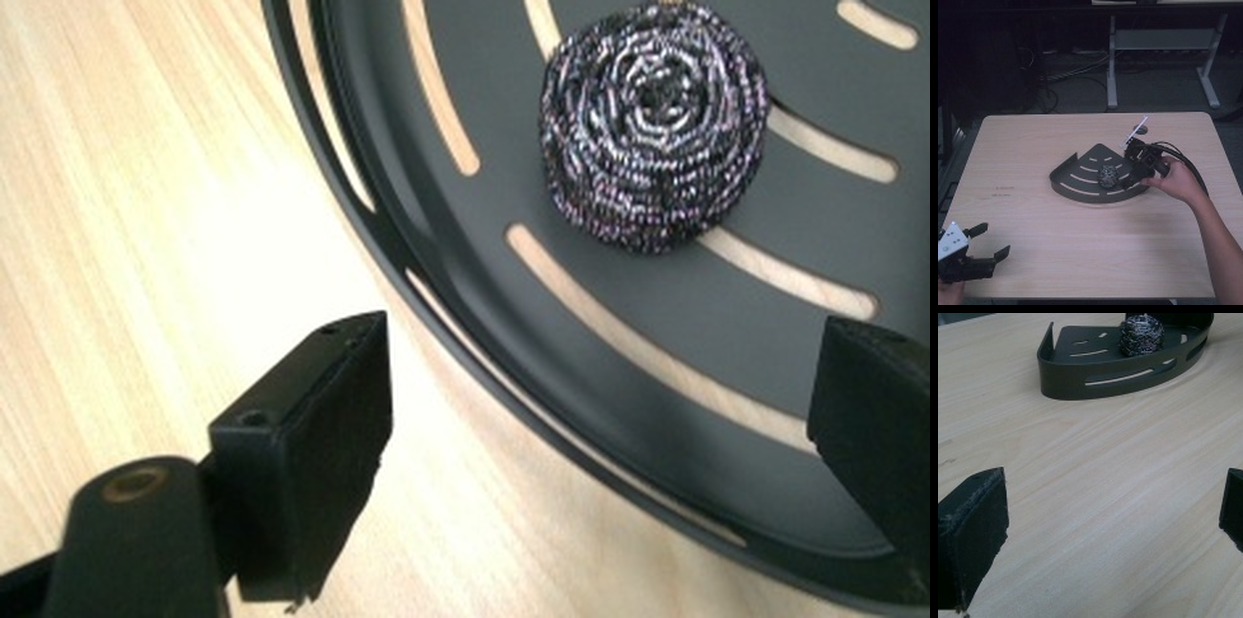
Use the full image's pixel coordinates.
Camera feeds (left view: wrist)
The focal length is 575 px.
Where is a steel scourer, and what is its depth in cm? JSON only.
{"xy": [654, 122], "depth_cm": 13.5}
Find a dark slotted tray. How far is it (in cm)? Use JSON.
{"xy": [422, 146], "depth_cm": 18.2}
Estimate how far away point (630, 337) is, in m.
0.171
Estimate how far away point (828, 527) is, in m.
0.158
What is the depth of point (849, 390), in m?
0.086
